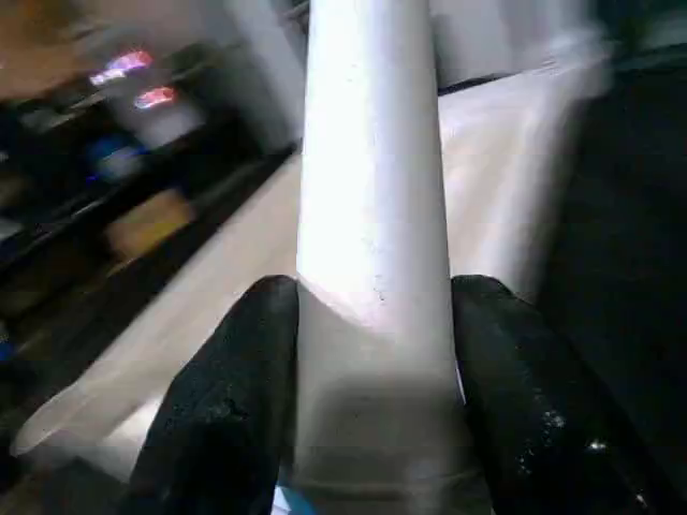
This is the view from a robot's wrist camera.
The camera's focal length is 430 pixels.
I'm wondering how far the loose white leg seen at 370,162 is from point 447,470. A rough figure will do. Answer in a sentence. Point 447,470 and the loose white leg seen at 370,162 are 7 cm apart.
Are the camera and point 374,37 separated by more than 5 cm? Yes.
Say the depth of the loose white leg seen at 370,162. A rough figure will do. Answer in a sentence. The loose white leg seen at 370,162 sits 11 cm from the camera.
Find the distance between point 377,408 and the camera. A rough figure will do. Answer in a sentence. In camera coordinates, point 377,408 has a depth of 9 cm.
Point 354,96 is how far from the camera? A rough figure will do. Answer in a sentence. Point 354,96 lies at roughly 11 cm from the camera.
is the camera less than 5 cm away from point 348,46 No.
